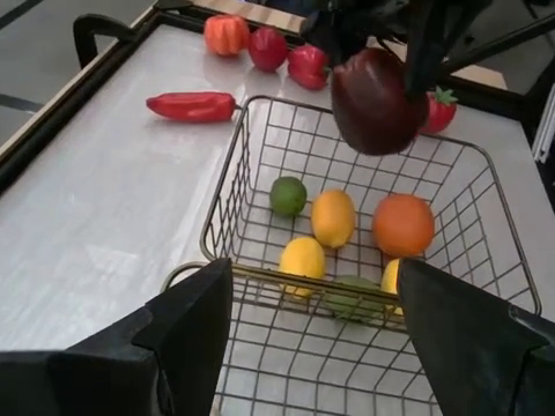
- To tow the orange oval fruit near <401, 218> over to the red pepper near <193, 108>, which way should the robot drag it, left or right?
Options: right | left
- left
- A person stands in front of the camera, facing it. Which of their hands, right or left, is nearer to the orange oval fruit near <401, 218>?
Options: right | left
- left
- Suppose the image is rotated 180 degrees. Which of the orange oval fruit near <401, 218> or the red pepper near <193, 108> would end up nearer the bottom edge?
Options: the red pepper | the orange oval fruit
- the red pepper
